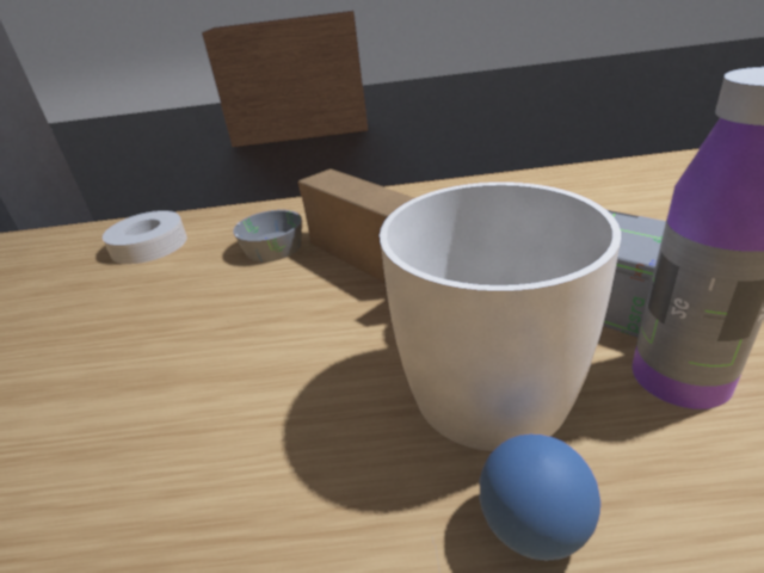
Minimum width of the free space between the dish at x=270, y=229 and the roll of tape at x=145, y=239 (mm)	63
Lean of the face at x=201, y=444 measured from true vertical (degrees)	90
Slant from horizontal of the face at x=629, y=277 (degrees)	90
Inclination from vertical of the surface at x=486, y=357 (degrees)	2
